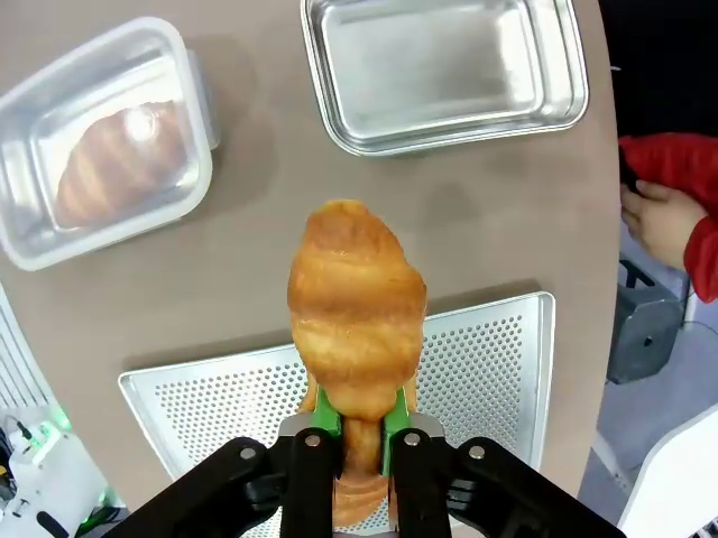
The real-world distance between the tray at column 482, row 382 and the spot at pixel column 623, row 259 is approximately 45.7in.
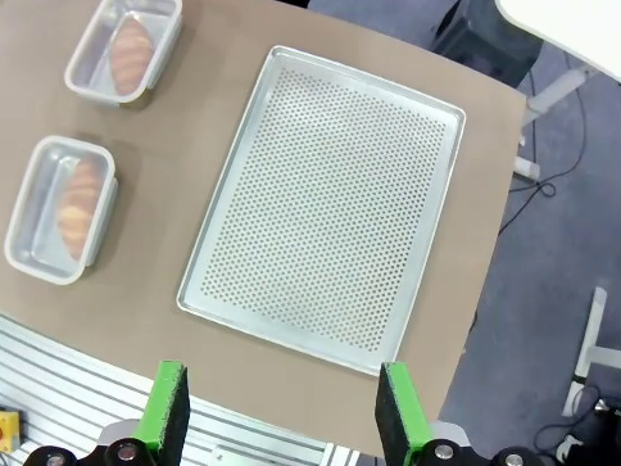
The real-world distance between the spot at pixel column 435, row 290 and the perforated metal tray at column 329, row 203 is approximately 7.6in.
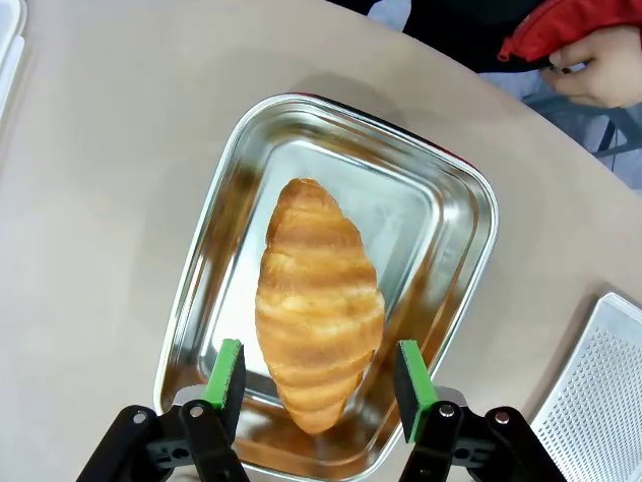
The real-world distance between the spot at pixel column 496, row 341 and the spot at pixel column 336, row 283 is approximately 5.3in.
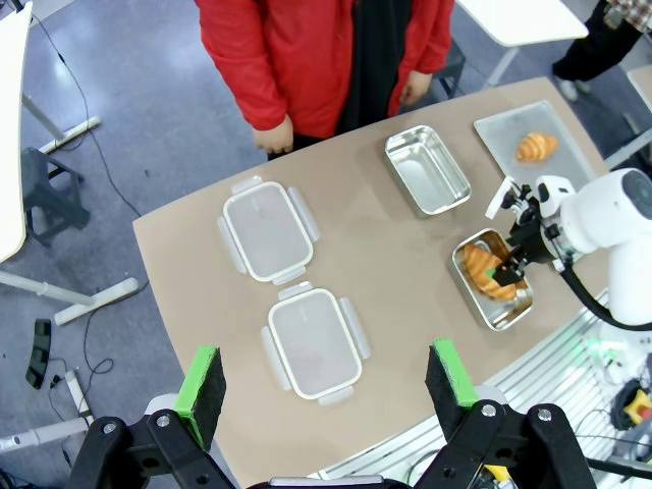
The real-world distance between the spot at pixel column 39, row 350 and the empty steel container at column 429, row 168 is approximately 74.6in.
